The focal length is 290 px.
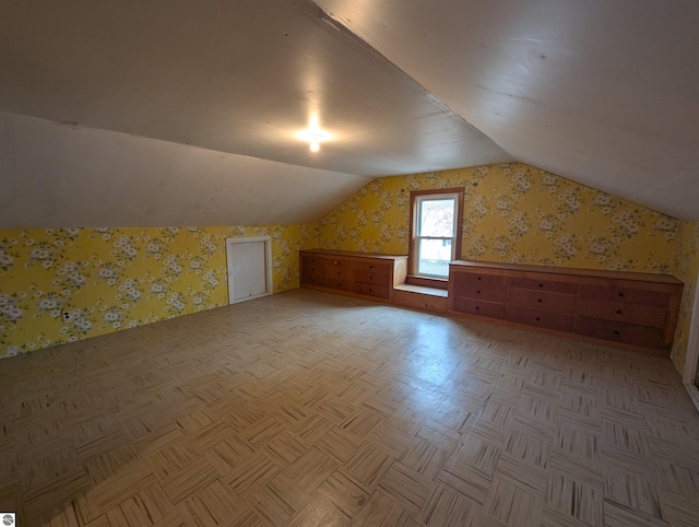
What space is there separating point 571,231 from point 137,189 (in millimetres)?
5020

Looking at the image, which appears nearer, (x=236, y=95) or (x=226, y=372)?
(x=236, y=95)

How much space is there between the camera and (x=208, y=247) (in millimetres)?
4516

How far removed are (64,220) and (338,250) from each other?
389cm

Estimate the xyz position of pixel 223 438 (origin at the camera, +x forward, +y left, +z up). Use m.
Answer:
(1.87, 0.81, -1.12)

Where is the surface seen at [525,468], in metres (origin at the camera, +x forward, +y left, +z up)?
(1.64, -0.98, -1.14)

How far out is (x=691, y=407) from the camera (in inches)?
84.0

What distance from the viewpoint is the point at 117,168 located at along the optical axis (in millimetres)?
2746

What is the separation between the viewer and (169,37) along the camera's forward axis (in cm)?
117

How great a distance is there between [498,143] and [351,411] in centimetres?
264

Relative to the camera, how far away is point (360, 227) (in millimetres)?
5594

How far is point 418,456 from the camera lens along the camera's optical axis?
1717 mm

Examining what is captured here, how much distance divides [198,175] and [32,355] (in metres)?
2.50

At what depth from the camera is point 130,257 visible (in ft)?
12.2

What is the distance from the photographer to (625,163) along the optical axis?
1804 millimetres

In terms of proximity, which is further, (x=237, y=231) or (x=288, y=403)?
(x=237, y=231)

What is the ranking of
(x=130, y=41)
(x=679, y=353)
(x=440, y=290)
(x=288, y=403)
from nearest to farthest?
(x=130, y=41)
(x=288, y=403)
(x=679, y=353)
(x=440, y=290)

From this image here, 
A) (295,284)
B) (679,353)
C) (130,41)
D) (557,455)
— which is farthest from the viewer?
(295,284)

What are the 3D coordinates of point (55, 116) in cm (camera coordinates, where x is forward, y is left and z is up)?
(201, 202, 101)

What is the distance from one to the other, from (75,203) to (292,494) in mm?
3334

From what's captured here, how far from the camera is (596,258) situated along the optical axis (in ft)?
11.5

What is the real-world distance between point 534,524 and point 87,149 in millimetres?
3860

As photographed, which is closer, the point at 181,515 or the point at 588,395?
the point at 181,515
